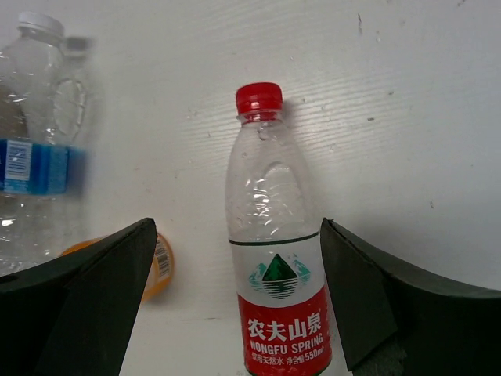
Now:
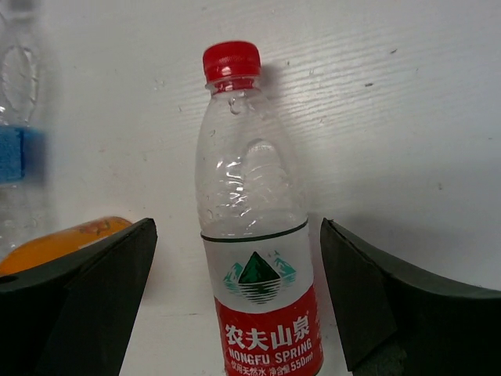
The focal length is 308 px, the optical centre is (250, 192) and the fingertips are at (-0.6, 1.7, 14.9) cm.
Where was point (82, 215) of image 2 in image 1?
[113, 226]
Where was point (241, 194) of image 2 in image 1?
[266, 205]
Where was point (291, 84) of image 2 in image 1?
[306, 117]
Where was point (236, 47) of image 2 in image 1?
[264, 87]
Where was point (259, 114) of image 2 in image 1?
[279, 141]
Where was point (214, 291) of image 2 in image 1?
[238, 290]
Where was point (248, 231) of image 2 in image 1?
[271, 236]
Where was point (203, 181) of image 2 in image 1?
[234, 194]
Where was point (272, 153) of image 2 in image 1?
[289, 174]
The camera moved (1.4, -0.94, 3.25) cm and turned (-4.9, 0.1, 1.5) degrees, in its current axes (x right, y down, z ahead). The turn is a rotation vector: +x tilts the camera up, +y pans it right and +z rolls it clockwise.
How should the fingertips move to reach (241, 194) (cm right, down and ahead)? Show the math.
In image 1: (266, 205)
Lens distortion: small
With the camera's turn undone = (266, 205) rotated by (4.9, -0.1, -1.5) degrees = (265, 178)
Disparity in x = 265 - 241 = 24 px
Pixels from centre = 265 - 250 = 15 px
Depth = (focal length * move right - pixels from centre * move ahead) / disparity = (308 * 1.4 - 15 * 3.25) / 24 = (431.2 - 48.75) / 24 = 382.45 / 24 = 15.9 cm
Right of the camera = (x - centre x) * depth / focal length = (241 - 250) * 15.9 / 308 = -0.5 cm
Down from the camera = (y - centre y) * depth / focal length = (194 - 192) * 15.9 / 308 = 0.1 cm
Offset = (right, down, depth) - fingertips = (-0.5, 0.1, 15.9) - (-0.6, 1.7, 14.9) = (0.1, -1.6, 1.0) cm
Would closing now pinch that exact spot? no
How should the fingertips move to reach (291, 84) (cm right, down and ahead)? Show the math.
In image 1: (306, 117)
Lens distortion: small
With the camera's turn undone = (306, 117) rotated by (4.9, -0.1, -1.5) degrees = (304, 87)
Disparity in x = 304 - 291 = 13 px
Pixels from centre = 304 - 250 = 54 px
Depth = (focal length * move right - pixels from centre * move ahead) / disparity = (308 * 1.4 - 54 * 3.25) / 13 = (431.2 - 175.5) / 13 = 255.7 / 13 = 19.7 cm
Right of the camera = (x - centre x) * depth / focal length = (291 - 250) * 19.7 / 308 = 2.6 cm
Down from the camera = (y - centre y) * depth / focal length = (84 - 192) * 19.7 / 308 = -6.9 cm
Offset = (right, down, depth) - fingertips = (2.6, -6.9, 19.7) - (-0.6, 1.7, 14.9) = (3.2, -8.6, 4.8) cm
Would closing now pinch that exact spot? no
